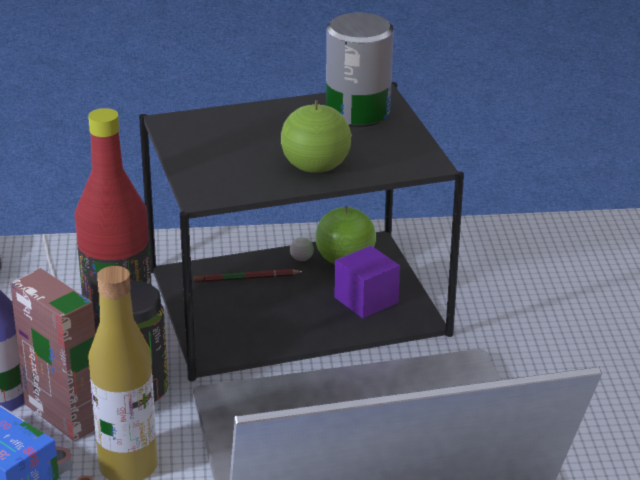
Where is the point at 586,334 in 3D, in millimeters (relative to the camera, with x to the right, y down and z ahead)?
(305, 108, 1756)

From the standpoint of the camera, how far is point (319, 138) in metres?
1.594

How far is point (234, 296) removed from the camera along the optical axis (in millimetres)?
1803

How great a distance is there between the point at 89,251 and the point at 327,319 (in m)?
0.306

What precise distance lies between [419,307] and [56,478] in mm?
494

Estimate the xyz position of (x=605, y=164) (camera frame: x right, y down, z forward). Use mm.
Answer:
(682, -180, 3666)

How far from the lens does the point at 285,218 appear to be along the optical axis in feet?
11.314

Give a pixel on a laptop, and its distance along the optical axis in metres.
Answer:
(397, 425), 1.367 metres

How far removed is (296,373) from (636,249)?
1.642 ft

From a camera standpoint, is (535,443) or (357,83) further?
(357,83)

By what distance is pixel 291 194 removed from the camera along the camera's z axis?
160.0 centimetres

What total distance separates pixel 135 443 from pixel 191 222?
193.7cm

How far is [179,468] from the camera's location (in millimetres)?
1556

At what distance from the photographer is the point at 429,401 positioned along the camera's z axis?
1.344 m

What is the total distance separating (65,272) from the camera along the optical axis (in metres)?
1.856

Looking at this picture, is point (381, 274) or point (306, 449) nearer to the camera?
point (306, 449)

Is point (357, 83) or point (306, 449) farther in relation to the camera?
point (357, 83)

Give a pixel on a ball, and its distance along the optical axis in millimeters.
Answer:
(301, 249), 1848 millimeters

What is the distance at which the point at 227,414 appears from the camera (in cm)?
161.0
